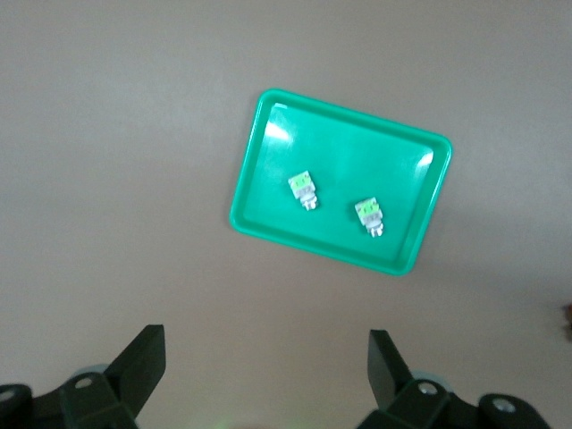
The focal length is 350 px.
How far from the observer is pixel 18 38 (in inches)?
23.32

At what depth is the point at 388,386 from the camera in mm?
119

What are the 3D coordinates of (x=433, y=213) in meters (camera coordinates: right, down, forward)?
(0.261, -0.009, 0.624)

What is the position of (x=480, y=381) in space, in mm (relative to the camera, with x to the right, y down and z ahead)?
(379, 323, 680)

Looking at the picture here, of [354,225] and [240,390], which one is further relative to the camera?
[240,390]

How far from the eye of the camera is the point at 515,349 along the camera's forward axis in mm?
666

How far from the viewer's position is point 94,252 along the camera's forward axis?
65.8cm

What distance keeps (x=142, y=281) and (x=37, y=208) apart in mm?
238

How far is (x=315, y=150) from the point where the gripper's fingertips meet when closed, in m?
0.483

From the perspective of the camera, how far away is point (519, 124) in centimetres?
59.1

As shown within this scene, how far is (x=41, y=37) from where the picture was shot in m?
0.591

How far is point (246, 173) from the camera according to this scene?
602mm

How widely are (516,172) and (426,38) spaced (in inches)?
11.02

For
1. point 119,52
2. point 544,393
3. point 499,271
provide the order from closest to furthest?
point 119,52 → point 499,271 → point 544,393

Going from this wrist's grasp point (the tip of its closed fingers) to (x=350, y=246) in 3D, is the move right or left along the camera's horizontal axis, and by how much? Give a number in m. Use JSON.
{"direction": "right", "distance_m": 0.124}

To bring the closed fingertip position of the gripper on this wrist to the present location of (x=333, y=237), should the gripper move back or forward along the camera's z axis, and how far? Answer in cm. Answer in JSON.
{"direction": "forward", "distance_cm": 47.2}

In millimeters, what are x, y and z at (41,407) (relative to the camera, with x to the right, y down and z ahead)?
(-72, 55, 100)

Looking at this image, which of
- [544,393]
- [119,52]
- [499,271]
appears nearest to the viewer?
[119,52]

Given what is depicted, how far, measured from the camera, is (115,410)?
8.6cm

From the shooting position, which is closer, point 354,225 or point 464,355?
point 354,225

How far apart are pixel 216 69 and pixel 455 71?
0.404m

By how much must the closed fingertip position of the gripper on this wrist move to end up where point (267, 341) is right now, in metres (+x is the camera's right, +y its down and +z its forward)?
(-0.031, 0.180, 0.515)

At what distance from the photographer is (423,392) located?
102 millimetres

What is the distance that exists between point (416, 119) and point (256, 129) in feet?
0.904

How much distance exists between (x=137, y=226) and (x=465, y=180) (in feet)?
1.977

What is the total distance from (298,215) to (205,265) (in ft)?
0.662

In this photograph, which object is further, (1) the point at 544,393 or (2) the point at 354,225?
(1) the point at 544,393
